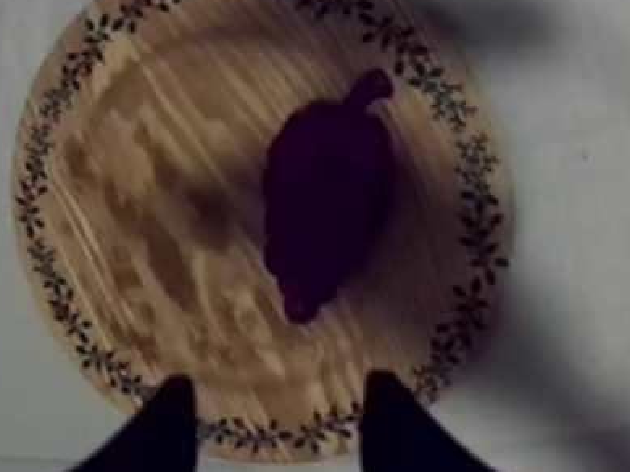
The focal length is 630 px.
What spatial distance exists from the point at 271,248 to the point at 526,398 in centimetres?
16.8

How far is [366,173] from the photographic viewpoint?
0.942 ft

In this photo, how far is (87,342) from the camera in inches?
15.33

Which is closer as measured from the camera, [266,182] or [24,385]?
[266,182]

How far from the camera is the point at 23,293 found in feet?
1.319

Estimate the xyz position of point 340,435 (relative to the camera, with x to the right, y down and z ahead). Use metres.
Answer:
(0.015, 0.117, 0.356)

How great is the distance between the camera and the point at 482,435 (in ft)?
1.126

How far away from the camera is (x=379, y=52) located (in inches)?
12.15

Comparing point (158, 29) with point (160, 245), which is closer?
point (158, 29)

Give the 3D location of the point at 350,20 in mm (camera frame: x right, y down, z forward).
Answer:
(18, -111, 308)

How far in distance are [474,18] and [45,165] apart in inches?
10.65

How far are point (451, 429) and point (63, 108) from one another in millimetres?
303

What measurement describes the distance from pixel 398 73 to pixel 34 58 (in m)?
0.231

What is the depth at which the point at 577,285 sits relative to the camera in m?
0.316

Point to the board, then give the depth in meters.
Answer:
(149, 192), 0.363 meters

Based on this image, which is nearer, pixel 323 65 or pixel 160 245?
pixel 323 65

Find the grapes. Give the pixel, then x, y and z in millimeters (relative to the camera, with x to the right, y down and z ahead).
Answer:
[327, 192], at (6, -20, 290)

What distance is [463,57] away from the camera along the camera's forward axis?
1.009 ft

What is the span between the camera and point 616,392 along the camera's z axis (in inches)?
12.64
